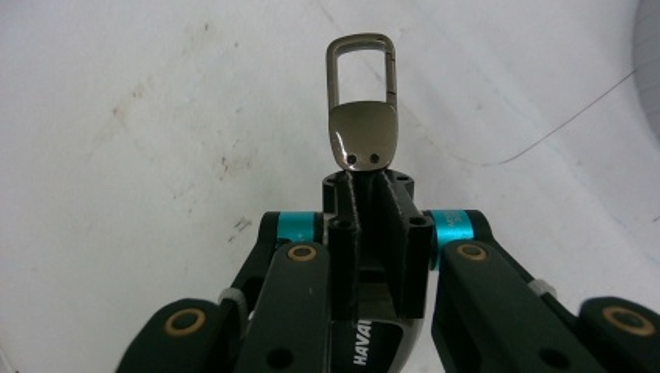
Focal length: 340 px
- Need depth of the spot at pixel (470, 38) from the camera. Roughly is fine.
- 16 cm
- Need depth of the spot at pixel (327, 145) from the camera. Roughly is fine.
- 17 cm
- Need depth of the spot at pixel (145, 310) from the camera. Roughly is fine.
- 18 cm
- Need depth of the spot at pixel (534, 257) from the camera. Roughly is fine.
- 15 cm
- Need depth of the spot at pixel (307, 27) from the camera. Roughly is fine.
- 17 cm
- Need depth of the spot at pixel (628, 145) from the camera. Roughly is fine.
- 15 cm
- I want to know how far the spot at pixel (44, 75) is from the camera. Roughly is fine.
- 20 cm
- Distance of the spot at pixel (628, 145) relative to the spot at pixel (470, 38)? Roughly is fine.
- 8 cm
